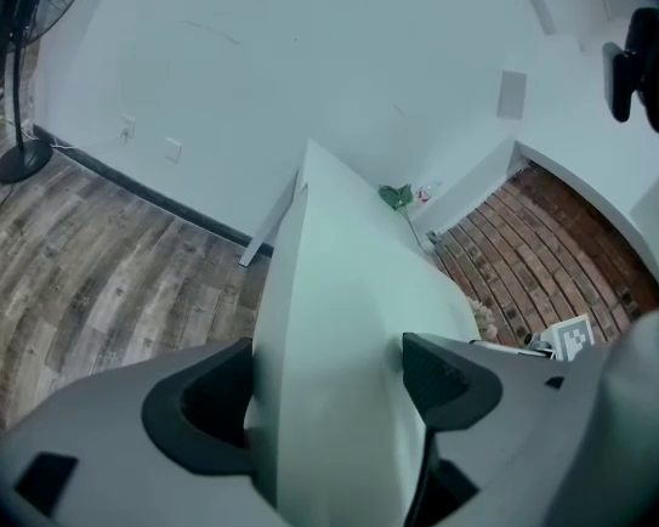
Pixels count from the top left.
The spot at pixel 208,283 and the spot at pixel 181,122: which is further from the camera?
the spot at pixel 208,283
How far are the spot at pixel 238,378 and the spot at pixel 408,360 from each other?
approx. 8.2 cm
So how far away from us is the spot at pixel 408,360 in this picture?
approx. 8.7 cm
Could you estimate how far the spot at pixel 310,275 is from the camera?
approx. 8.9 cm
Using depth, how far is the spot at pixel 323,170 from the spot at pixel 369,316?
approx. 45.3 cm
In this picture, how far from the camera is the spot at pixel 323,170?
approx. 45.4 cm
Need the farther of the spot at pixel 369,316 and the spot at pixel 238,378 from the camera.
the spot at pixel 369,316
